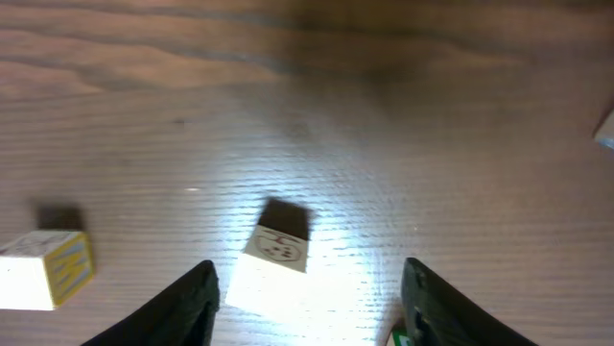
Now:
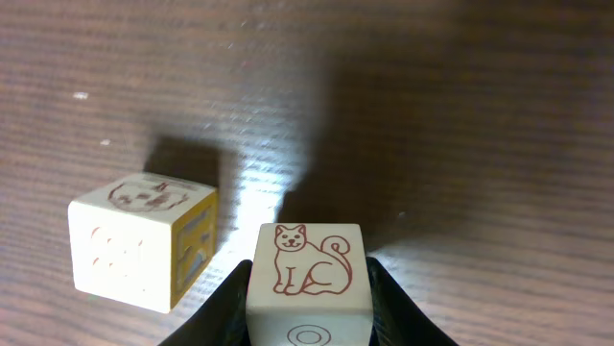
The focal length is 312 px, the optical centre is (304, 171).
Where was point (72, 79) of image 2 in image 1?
[186, 179]
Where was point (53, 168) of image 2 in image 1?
[174, 240]
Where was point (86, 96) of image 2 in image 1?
[197, 189]
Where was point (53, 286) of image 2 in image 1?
hidden
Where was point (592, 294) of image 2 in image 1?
[536, 254]
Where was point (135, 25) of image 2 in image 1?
[229, 140]
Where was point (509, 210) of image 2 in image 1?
[480, 214]
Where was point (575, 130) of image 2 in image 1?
[506, 163]
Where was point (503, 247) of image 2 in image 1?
[480, 236]
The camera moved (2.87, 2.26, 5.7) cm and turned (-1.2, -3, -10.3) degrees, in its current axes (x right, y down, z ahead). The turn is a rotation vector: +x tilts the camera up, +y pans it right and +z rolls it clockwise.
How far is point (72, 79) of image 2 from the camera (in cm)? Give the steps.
In image 1: (186, 179)
Lens distortion: small
With the camera's turn undone = (186, 179) rotated by (1.2, 3, 10.3) degrees = (205, 153)
Parallax in x = 205 − 72 = 133 px
Pixels from centre = 205 − 304 = -99 px
Depth = (focal length × move right − pixels from centre × move ahead) ÷ parallax = (312 × 2.87 − (-99) × 5.7) ÷ 133 = (895.44 − (-564.3)) ÷ 133 = 1459.74 ÷ 133 = 11.0 cm
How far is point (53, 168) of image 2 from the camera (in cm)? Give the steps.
In image 1: (174, 240)
Lens distortion: small
With the camera's turn undone = (174, 240) rotated by (1.2, 3, 10.3) degrees = (184, 210)
Parallax in x = 184 − 53 = 131 px
Pixels from centre = 184 − 304 = -120 px
Depth = (focal length × move right − pixels from centre × move ahead) ÷ parallax = (312 × 2.87 − (-120) × 5.7) ÷ 131 = (895.44 − (-684)) ÷ 131 = 1579.44 ÷ 131 = 12.1 cm
